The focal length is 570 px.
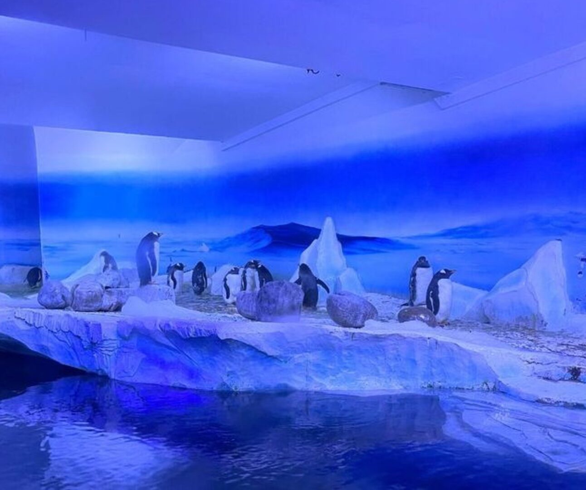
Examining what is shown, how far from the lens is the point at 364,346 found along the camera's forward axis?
15.1 ft

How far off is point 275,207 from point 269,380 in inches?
100

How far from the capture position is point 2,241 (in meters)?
7.96

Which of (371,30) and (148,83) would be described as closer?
(371,30)

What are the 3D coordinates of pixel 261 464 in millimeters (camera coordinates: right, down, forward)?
(-177, 1218, 3166)

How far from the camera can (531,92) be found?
4582 millimetres

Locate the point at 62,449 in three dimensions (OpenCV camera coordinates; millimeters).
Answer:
(-1407, 1253, 3488)

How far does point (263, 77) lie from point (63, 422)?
3504 mm

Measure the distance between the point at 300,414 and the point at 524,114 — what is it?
2.96 m

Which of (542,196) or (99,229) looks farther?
(99,229)

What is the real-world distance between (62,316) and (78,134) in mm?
3102

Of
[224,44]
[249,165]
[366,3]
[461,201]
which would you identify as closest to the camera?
[366,3]

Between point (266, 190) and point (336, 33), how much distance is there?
3.30 m

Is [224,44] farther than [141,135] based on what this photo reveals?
No

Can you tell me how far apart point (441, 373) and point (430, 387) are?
16 cm

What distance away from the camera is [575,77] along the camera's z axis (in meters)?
4.30

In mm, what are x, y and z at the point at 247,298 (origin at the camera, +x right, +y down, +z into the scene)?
(-449, 532, 5672)

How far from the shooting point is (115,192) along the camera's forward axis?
26.6 ft

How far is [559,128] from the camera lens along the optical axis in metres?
4.41

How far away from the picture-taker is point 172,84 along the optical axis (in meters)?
5.61

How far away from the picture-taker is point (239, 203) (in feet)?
24.1

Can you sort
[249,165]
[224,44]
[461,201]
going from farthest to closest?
[249,165], [461,201], [224,44]

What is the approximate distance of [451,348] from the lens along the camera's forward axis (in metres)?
4.30
